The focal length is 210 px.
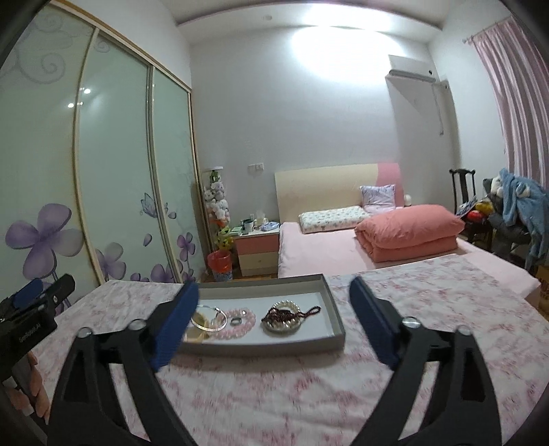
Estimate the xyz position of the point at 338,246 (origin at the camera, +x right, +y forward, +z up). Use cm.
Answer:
(47.3, 151.8, -17.4)

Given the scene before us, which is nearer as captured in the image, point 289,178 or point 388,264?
point 388,264

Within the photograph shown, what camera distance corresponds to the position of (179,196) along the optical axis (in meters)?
1.899

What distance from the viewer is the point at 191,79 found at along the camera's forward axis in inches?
83.37

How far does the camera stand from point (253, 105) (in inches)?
85.25

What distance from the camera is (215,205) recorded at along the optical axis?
2202 millimetres

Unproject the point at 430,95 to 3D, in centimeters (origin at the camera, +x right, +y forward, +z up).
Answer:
(215.7, 192.5, 176.5)

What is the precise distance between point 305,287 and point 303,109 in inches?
87.49

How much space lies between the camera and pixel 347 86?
2036 millimetres

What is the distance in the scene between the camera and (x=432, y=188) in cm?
217.3

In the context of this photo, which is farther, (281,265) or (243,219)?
(243,219)

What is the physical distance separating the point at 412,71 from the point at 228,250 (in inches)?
127.50

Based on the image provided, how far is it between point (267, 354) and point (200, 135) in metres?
2.507

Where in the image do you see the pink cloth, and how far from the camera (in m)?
(275, 395), 0.205 m

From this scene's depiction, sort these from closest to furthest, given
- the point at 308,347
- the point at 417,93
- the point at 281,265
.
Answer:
the point at 308,347 < the point at 281,265 < the point at 417,93

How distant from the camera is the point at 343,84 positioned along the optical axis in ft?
6.679

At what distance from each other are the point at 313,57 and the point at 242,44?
943mm

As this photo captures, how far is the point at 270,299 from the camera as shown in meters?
0.444

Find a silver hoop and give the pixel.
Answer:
(209, 317)
